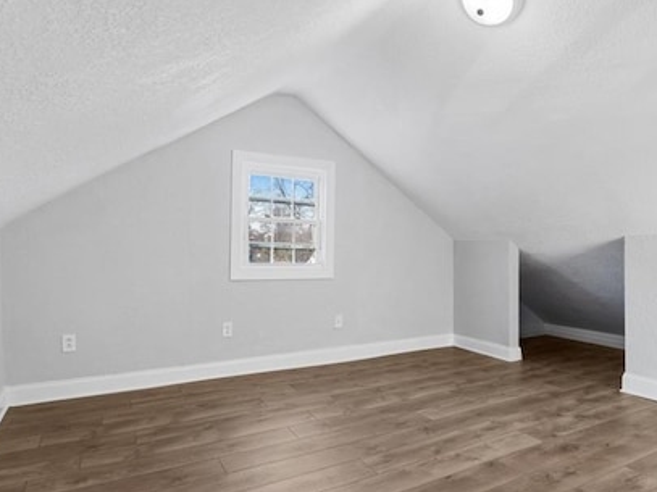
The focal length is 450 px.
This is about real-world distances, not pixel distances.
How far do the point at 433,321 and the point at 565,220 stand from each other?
5.89 ft

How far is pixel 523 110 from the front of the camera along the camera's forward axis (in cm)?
249

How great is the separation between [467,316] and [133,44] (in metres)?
4.04

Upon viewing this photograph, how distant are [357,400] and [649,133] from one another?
2.34 m

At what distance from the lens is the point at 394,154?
3806mm

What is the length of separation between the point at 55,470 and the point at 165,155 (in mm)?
2152

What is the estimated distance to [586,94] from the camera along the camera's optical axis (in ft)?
7.06

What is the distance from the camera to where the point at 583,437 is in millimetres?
2251

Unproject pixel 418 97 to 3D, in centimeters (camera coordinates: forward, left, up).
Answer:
(295, -61, 98)

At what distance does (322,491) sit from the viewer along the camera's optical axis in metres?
1.86

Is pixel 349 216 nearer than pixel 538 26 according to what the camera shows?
No

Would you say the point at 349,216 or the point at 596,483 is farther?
the point at 349,216

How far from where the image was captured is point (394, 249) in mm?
4380

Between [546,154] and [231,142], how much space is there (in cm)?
237

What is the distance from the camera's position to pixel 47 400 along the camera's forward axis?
122 inches

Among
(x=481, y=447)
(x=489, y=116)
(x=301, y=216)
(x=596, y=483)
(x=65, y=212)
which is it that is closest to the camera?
(x=596, y=483)

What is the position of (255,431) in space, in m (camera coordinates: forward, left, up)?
(2.51, 0.39, -1.04)

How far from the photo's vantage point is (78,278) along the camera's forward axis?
10.6 feet

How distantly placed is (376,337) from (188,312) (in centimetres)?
175

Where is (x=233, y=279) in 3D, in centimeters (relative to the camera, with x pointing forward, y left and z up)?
(369, 74, -28)

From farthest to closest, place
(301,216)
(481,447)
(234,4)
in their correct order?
(301,216)
(481,447)
(234,4)

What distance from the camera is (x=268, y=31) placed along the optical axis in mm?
1533

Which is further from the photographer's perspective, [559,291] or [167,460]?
[559,291]
